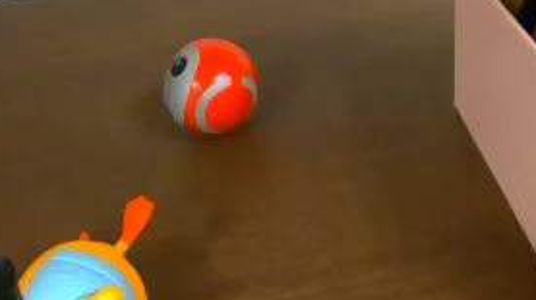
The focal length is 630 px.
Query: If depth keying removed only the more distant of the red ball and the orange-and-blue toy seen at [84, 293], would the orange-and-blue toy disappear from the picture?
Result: no
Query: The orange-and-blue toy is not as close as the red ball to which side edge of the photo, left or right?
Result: right
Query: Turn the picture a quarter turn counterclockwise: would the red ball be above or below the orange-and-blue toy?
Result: above
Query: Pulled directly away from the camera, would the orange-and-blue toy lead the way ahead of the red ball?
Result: no
